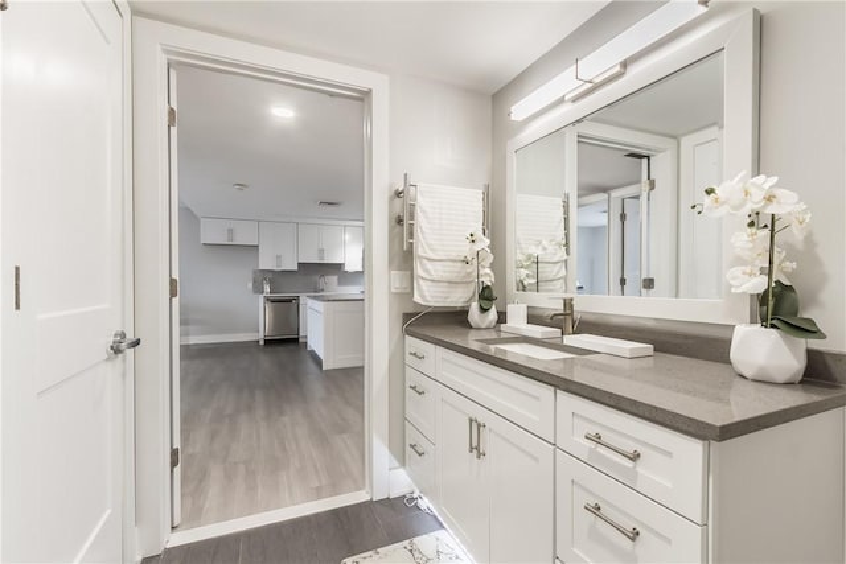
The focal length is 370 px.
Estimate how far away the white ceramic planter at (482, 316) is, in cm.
199.8
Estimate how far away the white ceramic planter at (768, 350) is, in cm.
92.7
